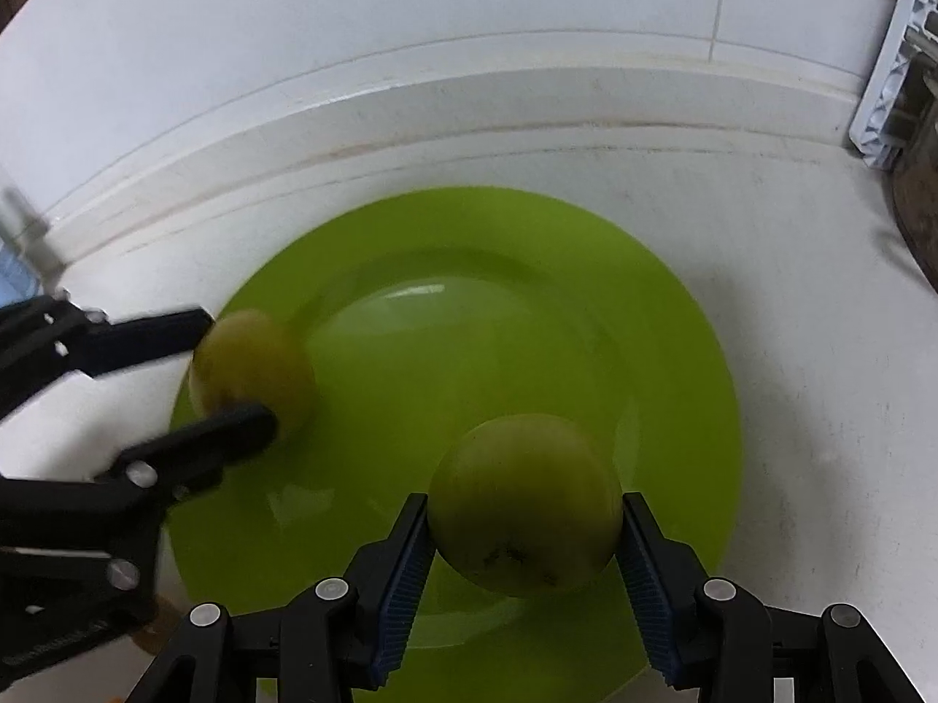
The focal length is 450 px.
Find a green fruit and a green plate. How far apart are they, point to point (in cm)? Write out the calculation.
Green fruit: at (524, 497), depth ≈ 9.0 cm
Green plate: at (438, 313), depth ≈ 18.1 cm
Difference in the image plane ≈ 6.3 cm
Depth difference = 18.1 - 9.0 = 9.1 cm
Total distance = √(difference in the image plane² + depth difference²) = √(6.3² + 9.1²) = 11.1 cm
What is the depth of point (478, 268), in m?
0.188
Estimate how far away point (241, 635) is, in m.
0.059
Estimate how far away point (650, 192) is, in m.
0.221
